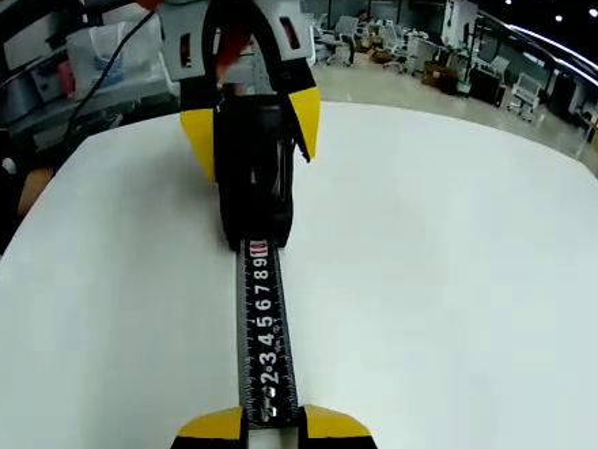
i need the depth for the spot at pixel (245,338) approximately 0.13 meters
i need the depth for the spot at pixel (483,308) approximately 0.16 meters
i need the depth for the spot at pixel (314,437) approximately 0.07 meters
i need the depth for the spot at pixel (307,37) approximately 0.16 meters
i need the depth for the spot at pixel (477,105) approximately 3.39 meters
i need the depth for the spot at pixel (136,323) approximately 0.14 meters
